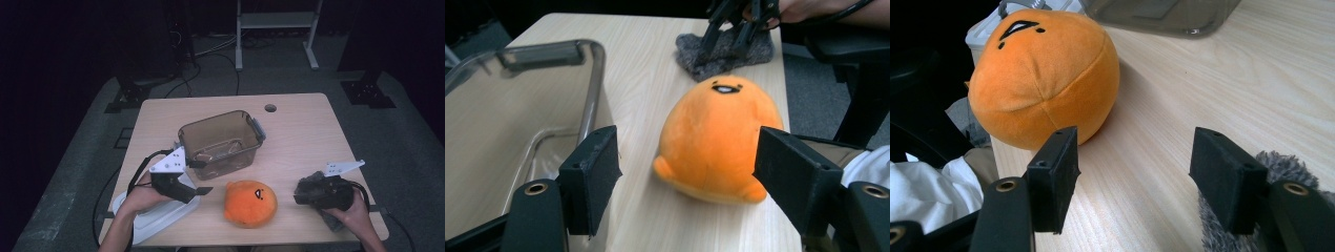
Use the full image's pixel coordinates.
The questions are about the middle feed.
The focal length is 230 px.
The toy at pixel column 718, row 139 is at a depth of 20.3 centimeters.
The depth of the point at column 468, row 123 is 24.5 centimeters.
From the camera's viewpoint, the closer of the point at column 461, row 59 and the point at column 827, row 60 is the point at column 827, row 60.
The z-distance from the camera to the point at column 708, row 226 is 24.5 centimeters.
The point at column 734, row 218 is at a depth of 24.7 centimeters.
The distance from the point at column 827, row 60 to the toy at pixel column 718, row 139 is 28.3 centimeters.
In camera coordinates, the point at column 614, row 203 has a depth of 26.9 centimeters.
